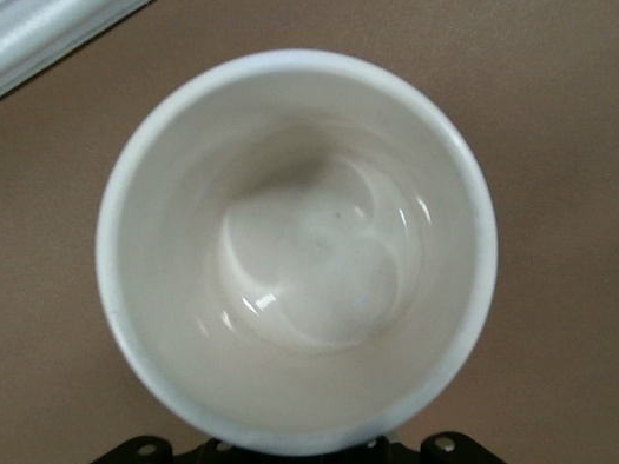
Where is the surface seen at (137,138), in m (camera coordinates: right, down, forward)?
(-0.039, -0.021, 0.106)

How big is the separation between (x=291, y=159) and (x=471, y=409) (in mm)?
141

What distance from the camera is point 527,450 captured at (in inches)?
7.96

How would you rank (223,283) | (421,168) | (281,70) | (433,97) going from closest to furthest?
(281,70), (421,168), (223,283), (433,97)

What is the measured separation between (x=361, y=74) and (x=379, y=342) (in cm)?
9.1

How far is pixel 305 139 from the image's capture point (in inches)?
5.72

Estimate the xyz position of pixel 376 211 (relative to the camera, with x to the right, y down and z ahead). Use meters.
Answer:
(0.024, -0.007, 0.161)

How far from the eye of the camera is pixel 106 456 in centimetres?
11.3

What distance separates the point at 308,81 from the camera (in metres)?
0.111

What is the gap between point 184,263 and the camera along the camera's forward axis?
0.471 ft

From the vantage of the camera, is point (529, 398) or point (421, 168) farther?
point (529, 398)

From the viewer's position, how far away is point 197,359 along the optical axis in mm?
126

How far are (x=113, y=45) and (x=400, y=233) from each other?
0.469 feet

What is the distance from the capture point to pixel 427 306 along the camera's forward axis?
5.64 inches

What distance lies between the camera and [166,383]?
107 mm

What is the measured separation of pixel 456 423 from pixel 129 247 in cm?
16.1

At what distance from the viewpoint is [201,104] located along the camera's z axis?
108mm

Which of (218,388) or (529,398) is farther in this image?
(529,398)

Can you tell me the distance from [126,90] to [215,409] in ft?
0.488

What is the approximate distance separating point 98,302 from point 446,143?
0.167 meters

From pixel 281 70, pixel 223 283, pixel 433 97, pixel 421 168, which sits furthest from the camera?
pixel 433 97

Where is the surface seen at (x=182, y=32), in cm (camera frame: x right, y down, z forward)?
(-5.4, -8.5, 19.7)

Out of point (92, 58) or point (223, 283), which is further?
point (92, 58)
